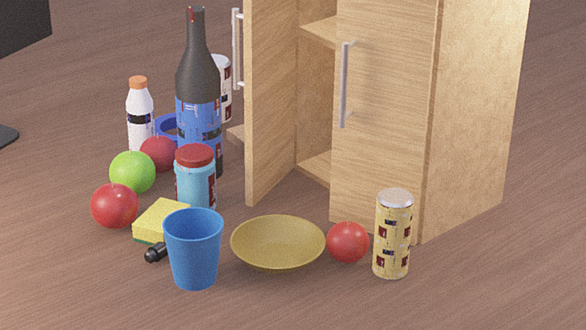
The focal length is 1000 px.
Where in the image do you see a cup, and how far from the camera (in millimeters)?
(193, 254), 1400 millimeters

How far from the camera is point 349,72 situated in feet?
4.793

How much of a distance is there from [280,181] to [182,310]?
15.00 inches

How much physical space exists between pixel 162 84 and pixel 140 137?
0.307m

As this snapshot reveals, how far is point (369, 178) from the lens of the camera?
152.8 cm

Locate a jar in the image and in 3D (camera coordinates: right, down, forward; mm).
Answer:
(195, 175), at (-153, 17, 1568)

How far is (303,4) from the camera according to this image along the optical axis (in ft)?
5.256

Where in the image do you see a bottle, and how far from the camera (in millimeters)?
(139, 112), 1735 millimeters

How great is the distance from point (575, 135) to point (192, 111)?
738mm

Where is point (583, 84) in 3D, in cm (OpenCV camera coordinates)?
(60.7, -16.9, 207.3)

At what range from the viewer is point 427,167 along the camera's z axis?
4.875 ft

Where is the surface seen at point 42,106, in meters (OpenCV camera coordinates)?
(-0.488, -0.115, 1.949)

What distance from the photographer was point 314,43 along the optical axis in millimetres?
1655

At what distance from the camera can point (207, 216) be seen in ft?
4.782

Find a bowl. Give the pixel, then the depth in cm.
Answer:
[277, 243], 154.5 cm

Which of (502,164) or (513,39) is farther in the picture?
(502,164)

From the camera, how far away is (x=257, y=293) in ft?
4.729

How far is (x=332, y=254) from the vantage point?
58.66 inches

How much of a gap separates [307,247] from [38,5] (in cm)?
75.9
